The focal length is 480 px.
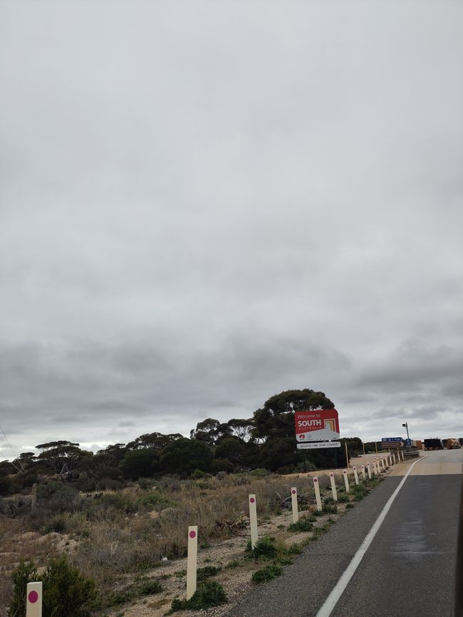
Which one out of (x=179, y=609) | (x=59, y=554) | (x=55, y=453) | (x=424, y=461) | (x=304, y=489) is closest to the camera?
(x=179, y=609)

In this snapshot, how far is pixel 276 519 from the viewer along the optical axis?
15828 millimetres

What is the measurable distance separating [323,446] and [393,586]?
2440 cm

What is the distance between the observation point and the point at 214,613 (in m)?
6.49

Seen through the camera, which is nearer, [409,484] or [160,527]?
[160,527]

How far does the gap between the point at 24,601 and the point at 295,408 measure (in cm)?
4804

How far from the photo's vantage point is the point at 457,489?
68.0ft

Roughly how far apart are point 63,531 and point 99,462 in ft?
134

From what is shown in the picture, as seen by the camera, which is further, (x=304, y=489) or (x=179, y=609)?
(x=304, y=489)

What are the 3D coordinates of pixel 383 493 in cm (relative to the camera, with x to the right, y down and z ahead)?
(638, 777, 2009)

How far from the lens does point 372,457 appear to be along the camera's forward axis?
5656cm

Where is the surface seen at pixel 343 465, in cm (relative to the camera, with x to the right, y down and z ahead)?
(1117, 1567, 4769)

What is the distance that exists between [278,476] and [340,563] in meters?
28.8

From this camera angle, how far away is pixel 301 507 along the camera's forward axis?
1744cm

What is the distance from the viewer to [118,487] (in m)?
38.4

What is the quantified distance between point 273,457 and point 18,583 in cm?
4291

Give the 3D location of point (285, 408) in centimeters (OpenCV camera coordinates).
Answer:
(608, 1135, 5416)

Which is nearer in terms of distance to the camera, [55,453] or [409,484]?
[409,484]

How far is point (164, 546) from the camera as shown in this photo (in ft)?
40.1

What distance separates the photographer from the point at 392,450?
176ft

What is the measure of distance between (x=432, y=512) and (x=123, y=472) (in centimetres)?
4181

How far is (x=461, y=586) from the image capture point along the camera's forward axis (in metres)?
1.46

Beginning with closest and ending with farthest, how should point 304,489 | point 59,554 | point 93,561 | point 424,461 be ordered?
point 93,561 → point 59,554 → point 304,489 → point 424,461
